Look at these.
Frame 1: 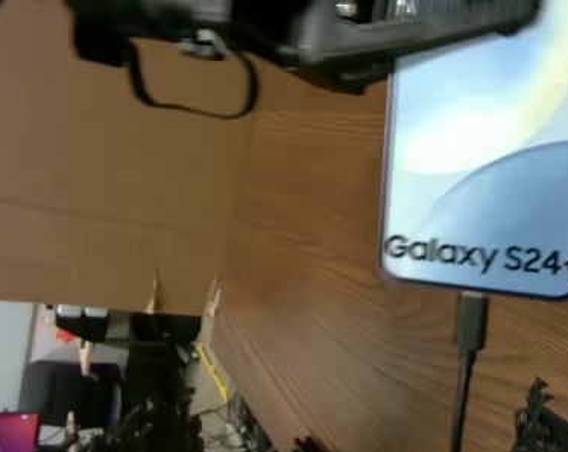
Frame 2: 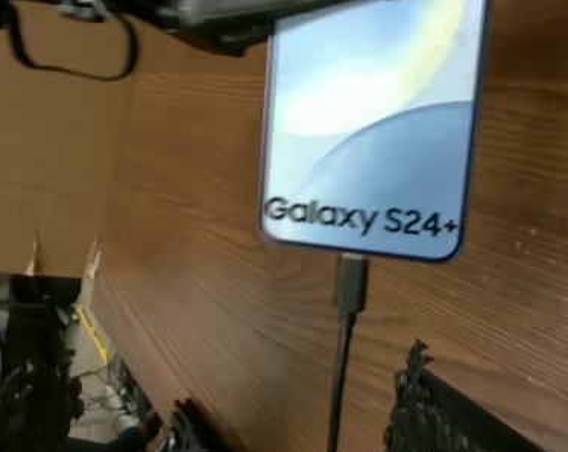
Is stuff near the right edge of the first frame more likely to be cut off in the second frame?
no
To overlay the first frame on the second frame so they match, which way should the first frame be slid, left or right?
left
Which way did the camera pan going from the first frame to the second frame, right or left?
right
